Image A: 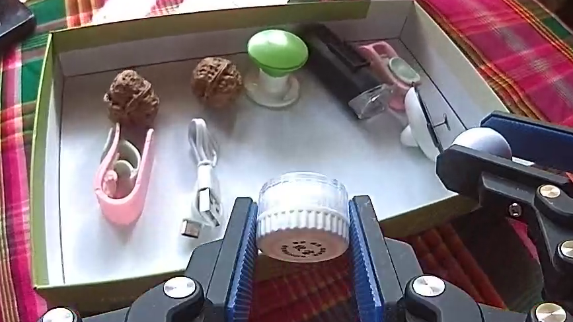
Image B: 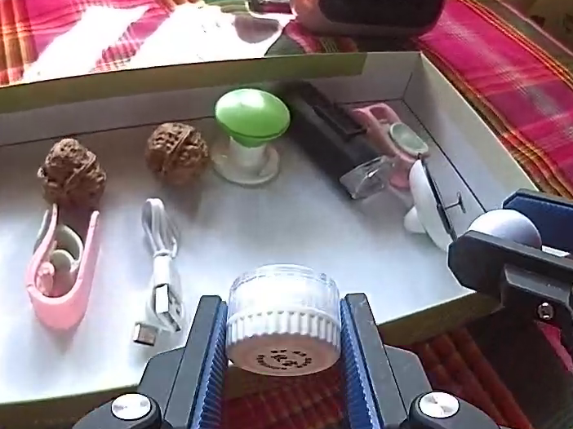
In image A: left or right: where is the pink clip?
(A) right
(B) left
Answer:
(B) left
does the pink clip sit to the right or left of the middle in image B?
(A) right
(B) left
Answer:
(B) left
